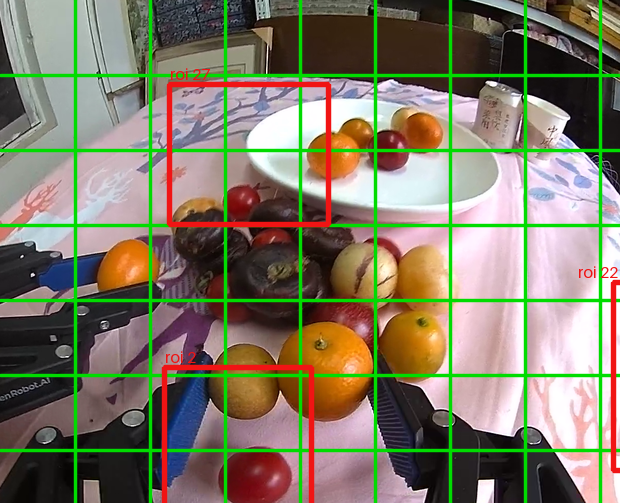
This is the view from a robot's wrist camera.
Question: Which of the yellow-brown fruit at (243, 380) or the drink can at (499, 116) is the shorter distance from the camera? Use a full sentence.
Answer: Between the yellow-brown fruit at (243, 380) and the drink can at (499, 116), the one closer to the camera is the yellow-brown fruit.

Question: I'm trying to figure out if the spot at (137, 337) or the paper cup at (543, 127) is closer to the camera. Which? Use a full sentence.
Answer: Of the spot at (137, 337) and the paper cup at (543, 127), nearest the camera position is the spot at (137, 337).

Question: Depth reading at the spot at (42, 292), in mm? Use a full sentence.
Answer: The z-distance from the camera to the spot at (42, 292) is 207 mm.

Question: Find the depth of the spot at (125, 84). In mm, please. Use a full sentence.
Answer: Relative to the camera, the spot at (125, 84) sits at a depth of 1192 mm.

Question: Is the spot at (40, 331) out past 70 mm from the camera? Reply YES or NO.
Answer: YES.

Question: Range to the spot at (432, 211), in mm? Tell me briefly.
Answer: The spot at (432, 211) is at a depth of 212 mm.

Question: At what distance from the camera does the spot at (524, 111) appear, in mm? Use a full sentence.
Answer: Relative to the camera, the spot at (524, 111) sits at a depth of 326 mm.

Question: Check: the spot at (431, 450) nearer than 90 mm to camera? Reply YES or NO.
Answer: YES.

